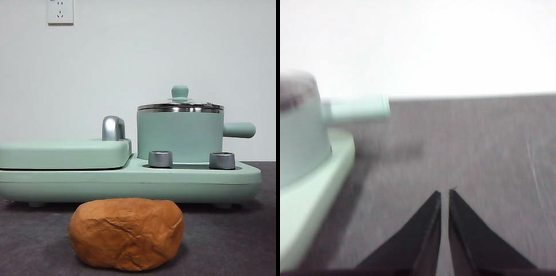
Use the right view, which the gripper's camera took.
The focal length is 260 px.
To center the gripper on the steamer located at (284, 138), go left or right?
left
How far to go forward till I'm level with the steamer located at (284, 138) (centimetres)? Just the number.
14.7
